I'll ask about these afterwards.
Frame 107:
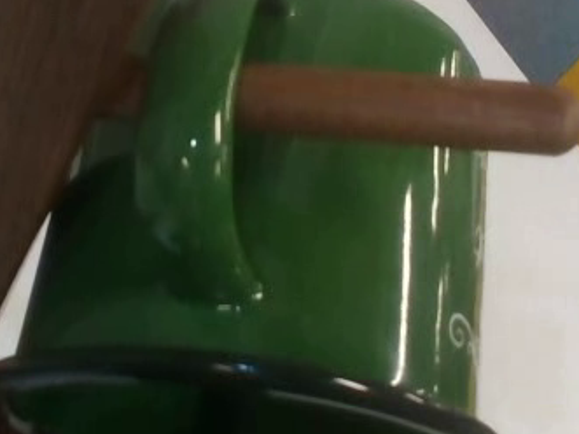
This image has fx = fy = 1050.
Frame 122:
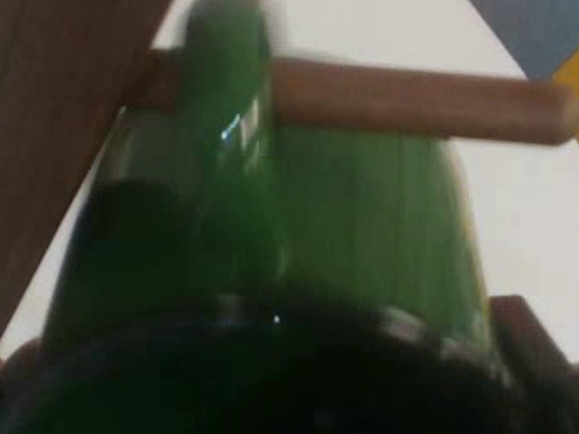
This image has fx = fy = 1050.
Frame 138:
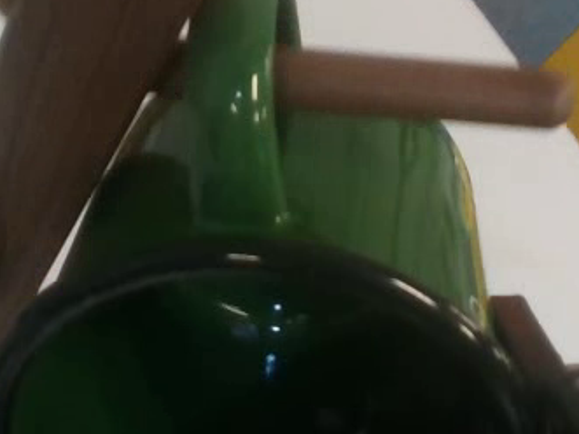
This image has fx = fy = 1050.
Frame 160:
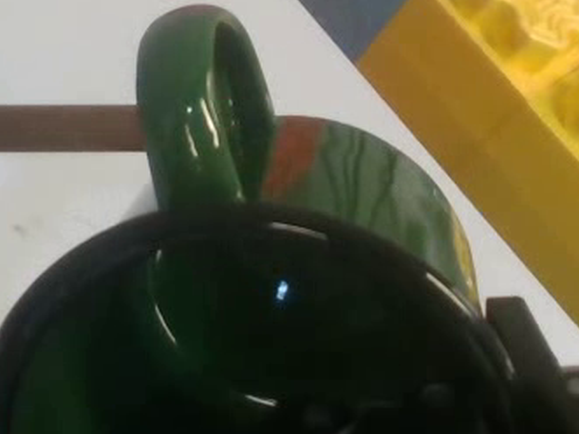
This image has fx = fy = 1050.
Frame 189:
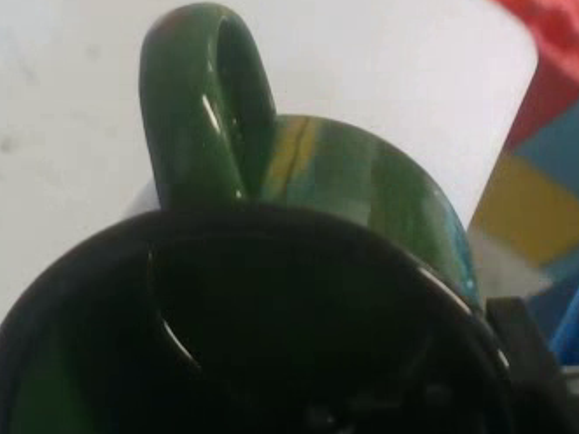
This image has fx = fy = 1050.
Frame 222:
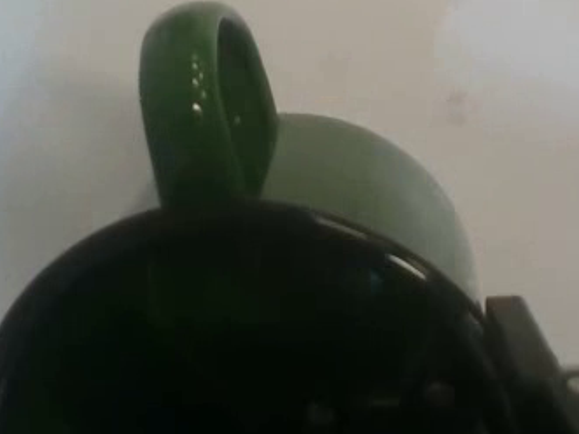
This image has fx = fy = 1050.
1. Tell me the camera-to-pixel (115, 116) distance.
~12.7 inches
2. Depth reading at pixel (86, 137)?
~12.8 inches
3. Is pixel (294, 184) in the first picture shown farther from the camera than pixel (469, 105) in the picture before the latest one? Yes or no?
no
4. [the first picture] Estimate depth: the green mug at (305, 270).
~6.2 inches
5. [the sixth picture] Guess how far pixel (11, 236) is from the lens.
~13.1 inches
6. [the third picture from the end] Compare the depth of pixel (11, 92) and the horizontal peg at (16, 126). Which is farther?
pixel (11, 92)
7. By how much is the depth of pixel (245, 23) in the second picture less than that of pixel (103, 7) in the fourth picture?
18.7 inches
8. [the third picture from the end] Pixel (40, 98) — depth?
~22.5 inches
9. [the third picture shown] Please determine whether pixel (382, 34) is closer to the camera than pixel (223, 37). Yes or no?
no
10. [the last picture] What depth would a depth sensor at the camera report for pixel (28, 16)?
~12.6 inches
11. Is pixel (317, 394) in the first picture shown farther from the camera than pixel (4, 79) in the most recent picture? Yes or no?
no
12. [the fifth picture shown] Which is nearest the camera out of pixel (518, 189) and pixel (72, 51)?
pixel (72, 51)
